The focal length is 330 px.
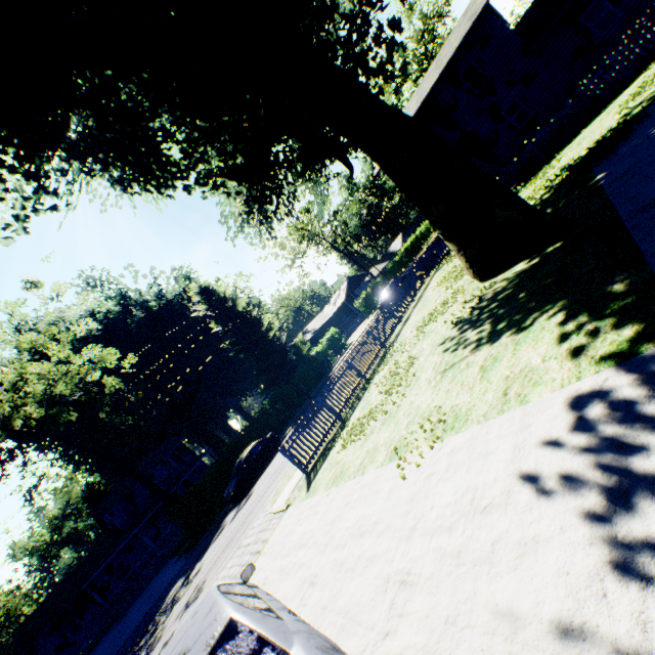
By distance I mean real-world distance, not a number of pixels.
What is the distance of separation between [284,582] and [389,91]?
162 feet

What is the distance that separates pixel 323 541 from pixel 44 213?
12.5m

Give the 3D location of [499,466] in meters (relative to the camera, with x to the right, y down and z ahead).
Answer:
(2.03, 1.63, 3.85)

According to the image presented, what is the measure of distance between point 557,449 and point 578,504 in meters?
0.67

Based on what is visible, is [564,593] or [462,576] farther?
[462,576]

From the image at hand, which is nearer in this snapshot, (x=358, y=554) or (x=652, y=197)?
(x=358, y=554)

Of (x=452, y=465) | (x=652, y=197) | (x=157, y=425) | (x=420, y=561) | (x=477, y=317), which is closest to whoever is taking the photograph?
(x=420, y=561)

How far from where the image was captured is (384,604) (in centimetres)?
379

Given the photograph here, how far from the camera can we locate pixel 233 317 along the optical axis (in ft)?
119

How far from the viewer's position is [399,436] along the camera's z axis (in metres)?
6.93

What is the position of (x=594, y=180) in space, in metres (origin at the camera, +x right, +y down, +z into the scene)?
(6.88, -3.79, 8.45)

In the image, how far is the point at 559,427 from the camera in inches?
139

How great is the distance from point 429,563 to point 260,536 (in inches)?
319

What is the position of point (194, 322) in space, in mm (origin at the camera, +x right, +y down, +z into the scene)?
(-20576, -715, 50844)

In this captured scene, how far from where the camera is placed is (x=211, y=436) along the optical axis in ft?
185

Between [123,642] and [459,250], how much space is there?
26.0m

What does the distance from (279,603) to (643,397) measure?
4177mm

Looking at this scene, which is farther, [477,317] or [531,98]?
[531,98]

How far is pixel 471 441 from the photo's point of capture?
4.68 metres

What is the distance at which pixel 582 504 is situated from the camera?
108 inches

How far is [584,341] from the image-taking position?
166 inches

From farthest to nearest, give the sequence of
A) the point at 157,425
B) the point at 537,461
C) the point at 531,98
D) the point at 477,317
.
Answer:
the point at 157,425
the point at 531,98
the point at 477,317
the point at 537,461

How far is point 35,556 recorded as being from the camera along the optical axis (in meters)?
66.2
